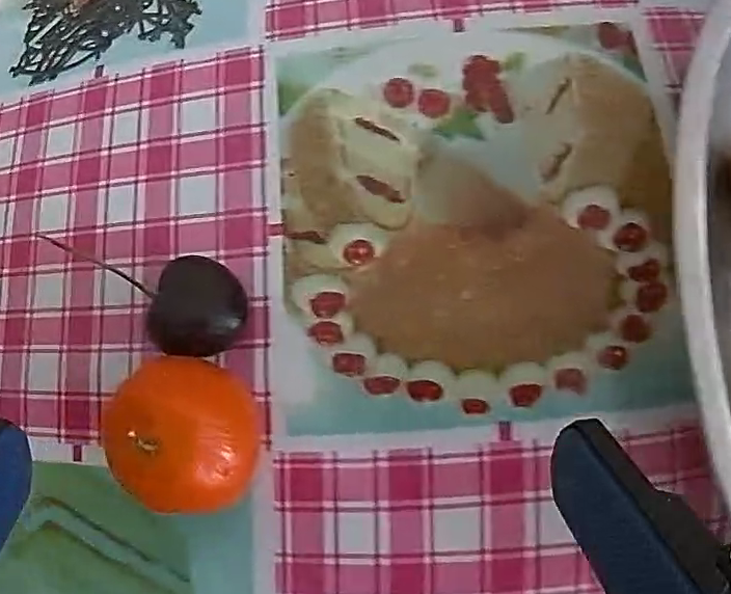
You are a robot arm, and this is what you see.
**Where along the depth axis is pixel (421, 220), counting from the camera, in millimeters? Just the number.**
177

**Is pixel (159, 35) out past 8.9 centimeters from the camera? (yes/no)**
yes

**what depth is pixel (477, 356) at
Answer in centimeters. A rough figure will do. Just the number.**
17

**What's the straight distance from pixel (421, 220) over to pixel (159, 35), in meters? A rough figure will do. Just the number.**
0.11

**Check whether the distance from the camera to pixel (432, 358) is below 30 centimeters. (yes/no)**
yes

